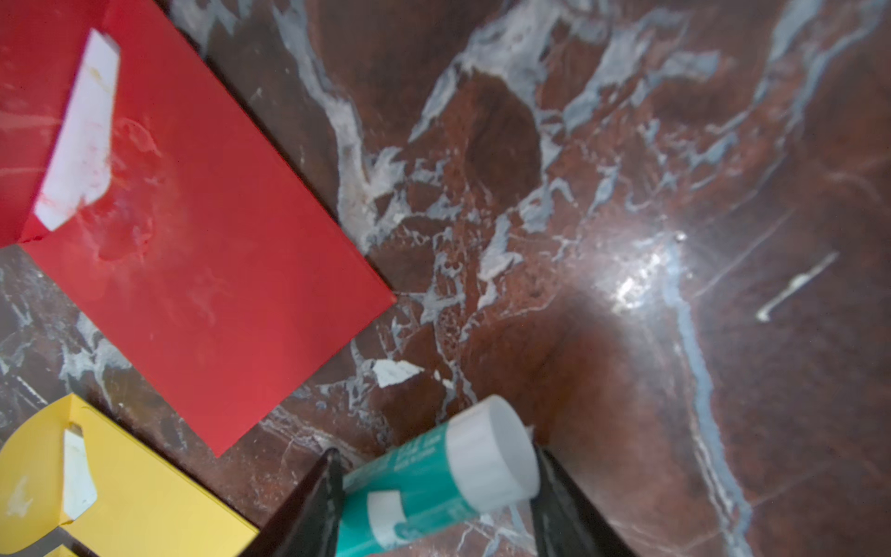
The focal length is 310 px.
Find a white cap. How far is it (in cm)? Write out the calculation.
Position in the image: (490, 451)
Opposite edges: (450, 467), (530, 440)
Span in pixels = √((530 − 450)² + (467 − 440)²) = 84 px
True span ≈ 2.0 cm
Distance = focal length × true span ÷ span in pixels = 310 × 2.0 ÷ 84 = 7.4 cm
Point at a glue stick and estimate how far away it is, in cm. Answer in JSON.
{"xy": [462, 470], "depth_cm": 7.2}
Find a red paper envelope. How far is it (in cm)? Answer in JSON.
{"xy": [209, 263], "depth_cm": 10.3}
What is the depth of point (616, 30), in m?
0.064
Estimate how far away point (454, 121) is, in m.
0.076
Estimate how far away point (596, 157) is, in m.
0.071
